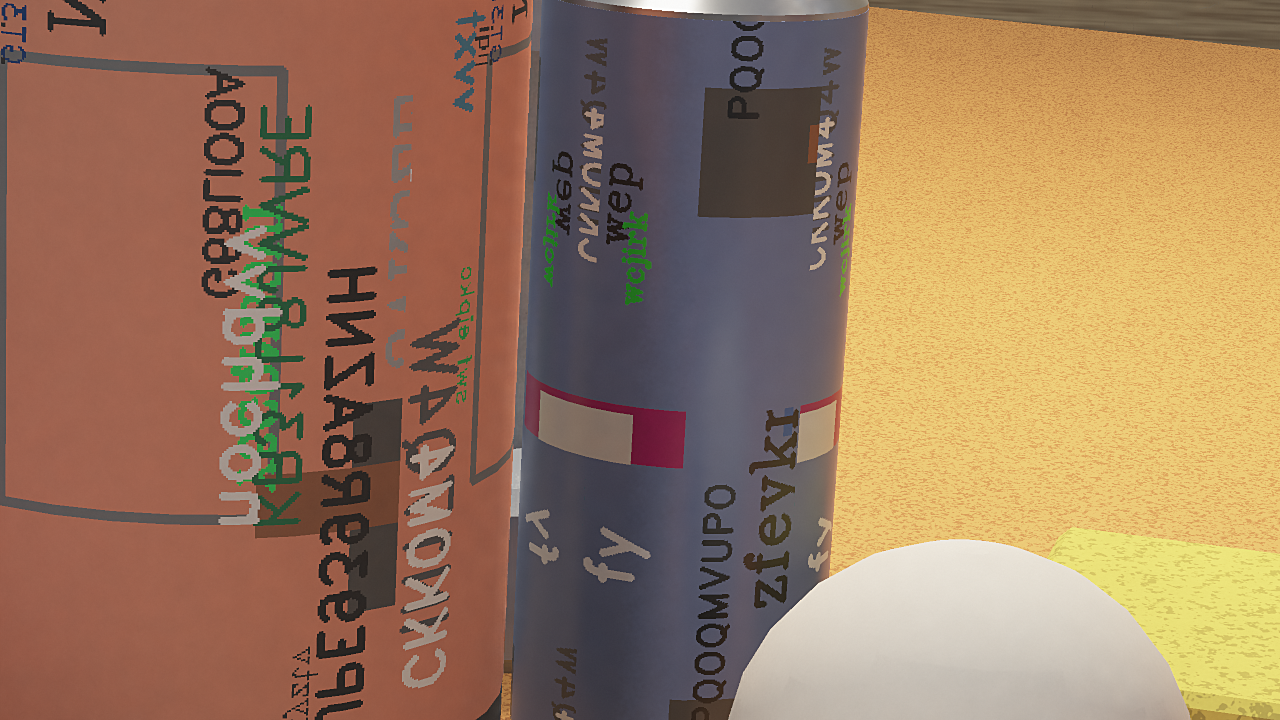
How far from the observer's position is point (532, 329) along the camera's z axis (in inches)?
20.08

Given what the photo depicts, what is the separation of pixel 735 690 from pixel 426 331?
0.129 m

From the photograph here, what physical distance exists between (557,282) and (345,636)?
112 mm

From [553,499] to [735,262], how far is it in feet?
0.169

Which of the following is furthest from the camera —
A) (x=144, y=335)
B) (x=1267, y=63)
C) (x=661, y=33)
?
(x=1267, y=63)

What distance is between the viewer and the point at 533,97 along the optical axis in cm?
56.6

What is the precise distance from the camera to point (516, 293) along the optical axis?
423 mm

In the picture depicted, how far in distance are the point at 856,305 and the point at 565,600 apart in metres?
0.384

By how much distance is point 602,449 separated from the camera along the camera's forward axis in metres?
0.499

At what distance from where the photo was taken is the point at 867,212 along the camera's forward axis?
1.018 metres

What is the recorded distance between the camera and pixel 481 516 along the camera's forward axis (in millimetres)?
419

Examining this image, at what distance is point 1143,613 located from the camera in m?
0.518

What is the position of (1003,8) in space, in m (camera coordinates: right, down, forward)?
(0.333, -0.322, 2.844)

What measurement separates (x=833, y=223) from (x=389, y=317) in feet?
0.401

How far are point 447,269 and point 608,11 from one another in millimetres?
95

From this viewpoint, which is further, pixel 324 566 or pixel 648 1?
pixel 648 1

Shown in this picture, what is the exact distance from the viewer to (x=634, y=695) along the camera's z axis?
1.659ft

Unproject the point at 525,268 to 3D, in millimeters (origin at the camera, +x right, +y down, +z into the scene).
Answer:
(-21, -17, 574)

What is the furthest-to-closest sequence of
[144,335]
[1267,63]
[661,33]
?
[1267,63] > [661,33] > [144,335]

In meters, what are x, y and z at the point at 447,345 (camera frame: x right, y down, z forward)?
(-0.025, -0.002, 0.404)

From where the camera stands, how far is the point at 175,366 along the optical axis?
15.19 inches

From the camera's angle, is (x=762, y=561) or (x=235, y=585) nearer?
(x=235, y=585)
